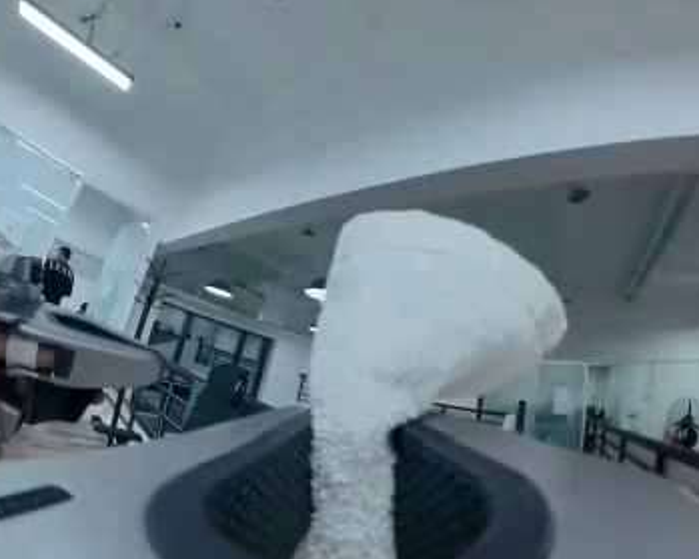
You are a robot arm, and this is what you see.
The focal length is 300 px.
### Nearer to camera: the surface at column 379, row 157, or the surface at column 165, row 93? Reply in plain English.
The surface at column 379, row 157 is closest.

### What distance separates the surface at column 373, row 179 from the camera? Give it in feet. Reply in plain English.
I'd estimate 4.8 ft.

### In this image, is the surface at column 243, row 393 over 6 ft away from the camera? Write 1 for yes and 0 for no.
0

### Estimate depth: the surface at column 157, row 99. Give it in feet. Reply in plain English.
Depth: 8.5 ft.

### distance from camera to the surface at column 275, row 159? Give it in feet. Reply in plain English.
It's about 7.1 ft away.

